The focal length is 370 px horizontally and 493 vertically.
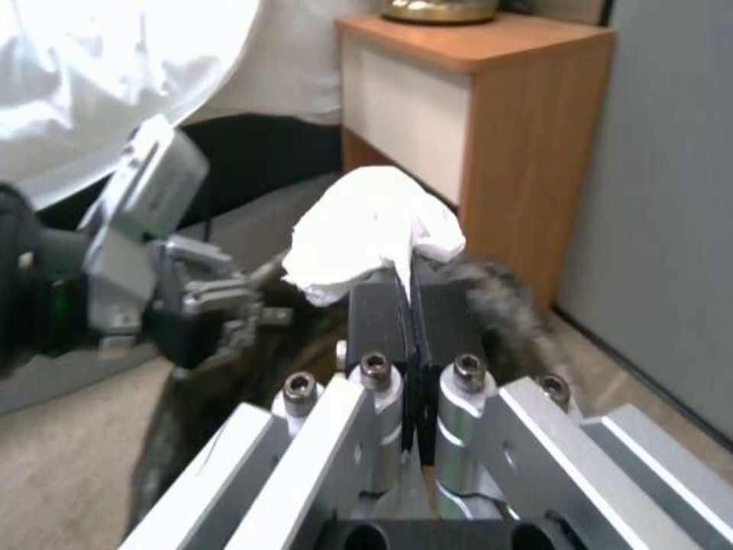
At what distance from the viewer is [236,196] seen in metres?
0.767

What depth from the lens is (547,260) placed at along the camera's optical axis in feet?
2.376

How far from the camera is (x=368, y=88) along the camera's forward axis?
0.689 m

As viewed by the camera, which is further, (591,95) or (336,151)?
(336,151)

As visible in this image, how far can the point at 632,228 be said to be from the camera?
25.65 inches

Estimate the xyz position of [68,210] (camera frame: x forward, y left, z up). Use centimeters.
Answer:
(60.8, 49.5, 7.8)

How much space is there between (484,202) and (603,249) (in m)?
0.325

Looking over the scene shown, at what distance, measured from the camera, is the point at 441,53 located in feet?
1.570

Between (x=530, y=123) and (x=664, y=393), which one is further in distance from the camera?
(x=664, y=393)

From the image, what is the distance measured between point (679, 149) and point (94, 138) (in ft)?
2.947

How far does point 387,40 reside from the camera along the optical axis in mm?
578

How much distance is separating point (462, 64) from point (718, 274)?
0.470m

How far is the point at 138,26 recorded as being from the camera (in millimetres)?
544

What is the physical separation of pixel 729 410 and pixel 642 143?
35.2 centimetres

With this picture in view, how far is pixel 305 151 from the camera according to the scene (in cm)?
81.8

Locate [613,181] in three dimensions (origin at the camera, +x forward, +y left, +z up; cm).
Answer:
(66.1, -44.5, 12.4)

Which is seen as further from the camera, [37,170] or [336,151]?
[336,151]

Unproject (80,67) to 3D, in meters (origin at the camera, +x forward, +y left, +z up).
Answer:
(0.531, 0.415, 0.223)

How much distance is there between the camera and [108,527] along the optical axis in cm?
54.0

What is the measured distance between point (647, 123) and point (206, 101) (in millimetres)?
741

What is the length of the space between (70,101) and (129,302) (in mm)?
466
